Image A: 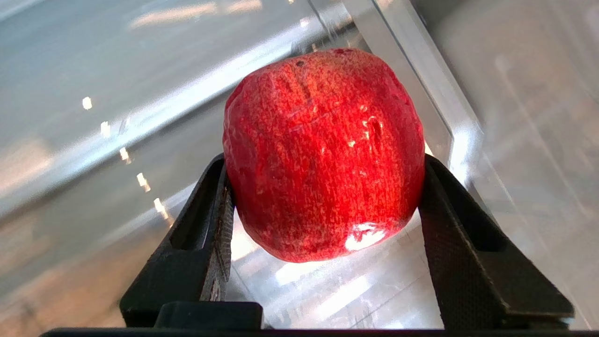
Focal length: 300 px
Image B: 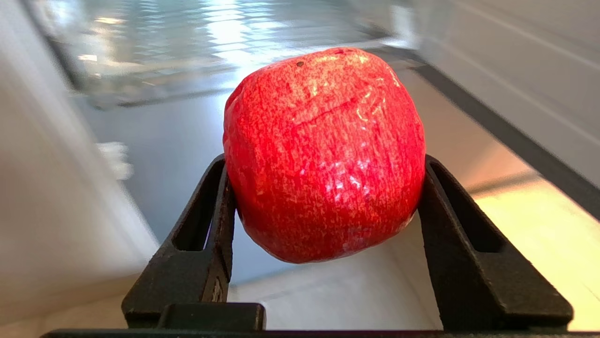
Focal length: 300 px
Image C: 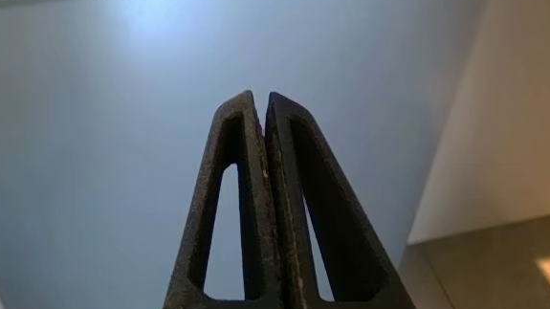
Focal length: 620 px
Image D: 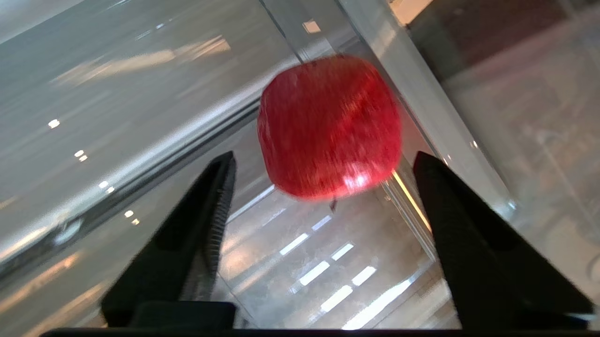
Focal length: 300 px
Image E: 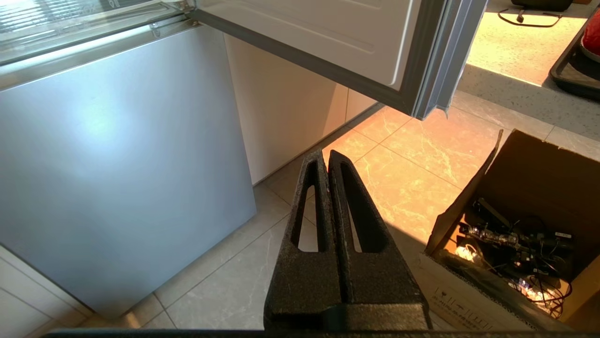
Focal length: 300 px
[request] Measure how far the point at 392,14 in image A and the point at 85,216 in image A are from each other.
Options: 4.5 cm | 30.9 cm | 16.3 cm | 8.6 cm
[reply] 30.9 cm
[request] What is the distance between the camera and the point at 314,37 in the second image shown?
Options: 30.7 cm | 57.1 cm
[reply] 57.1 cm
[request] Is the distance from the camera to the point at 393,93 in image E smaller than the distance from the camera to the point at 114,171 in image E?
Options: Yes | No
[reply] Yes
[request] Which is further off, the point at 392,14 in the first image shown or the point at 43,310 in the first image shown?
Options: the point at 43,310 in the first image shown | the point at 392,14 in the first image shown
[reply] the point at 43,310 in the first image shown
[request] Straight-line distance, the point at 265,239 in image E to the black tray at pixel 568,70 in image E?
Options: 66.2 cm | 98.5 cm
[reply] 98.5 cm
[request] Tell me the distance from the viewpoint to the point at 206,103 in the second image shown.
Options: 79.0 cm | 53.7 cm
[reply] 53.7 cm
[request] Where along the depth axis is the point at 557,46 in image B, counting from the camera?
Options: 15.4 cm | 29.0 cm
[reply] 29.0 cm
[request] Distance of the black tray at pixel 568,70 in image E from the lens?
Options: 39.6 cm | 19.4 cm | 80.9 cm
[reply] 39.6 cm
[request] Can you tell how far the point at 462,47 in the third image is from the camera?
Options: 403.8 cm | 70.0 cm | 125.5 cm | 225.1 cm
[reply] 70.0 cm
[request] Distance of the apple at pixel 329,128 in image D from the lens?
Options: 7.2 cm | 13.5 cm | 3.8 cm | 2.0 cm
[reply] 13.5 cm
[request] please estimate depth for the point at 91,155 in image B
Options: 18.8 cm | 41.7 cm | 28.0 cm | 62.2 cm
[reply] 62.2 cm
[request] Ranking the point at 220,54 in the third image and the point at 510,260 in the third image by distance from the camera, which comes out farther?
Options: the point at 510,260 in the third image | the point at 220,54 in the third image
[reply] the point at 510,260 in the third image
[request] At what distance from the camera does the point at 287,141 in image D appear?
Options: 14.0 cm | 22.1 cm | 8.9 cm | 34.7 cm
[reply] 14.0 cm
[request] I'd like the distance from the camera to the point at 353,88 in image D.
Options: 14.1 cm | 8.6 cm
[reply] 14.1 cm
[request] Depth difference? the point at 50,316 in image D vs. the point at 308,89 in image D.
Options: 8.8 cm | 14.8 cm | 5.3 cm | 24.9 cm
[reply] 8.8 cm
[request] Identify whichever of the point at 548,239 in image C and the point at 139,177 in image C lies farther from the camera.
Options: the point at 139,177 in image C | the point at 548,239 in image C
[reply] the point at 548,239 in image C
